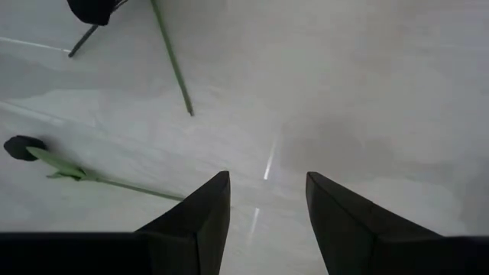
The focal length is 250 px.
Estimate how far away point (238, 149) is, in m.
0.261
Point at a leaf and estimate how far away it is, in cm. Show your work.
Pixel: (70, 170)
Endpoints: (31, 154), (80, 178)
Span in pixels = √((80 - 31)² + (178 - 154)²) = 55 px
Physical span ≈ 7.6 cm
Depth = focal length × physical span / span in pixels = 250 × 7.6 / 55 = 34.5 cm
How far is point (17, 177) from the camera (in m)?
0.381
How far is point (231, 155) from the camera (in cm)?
26.3
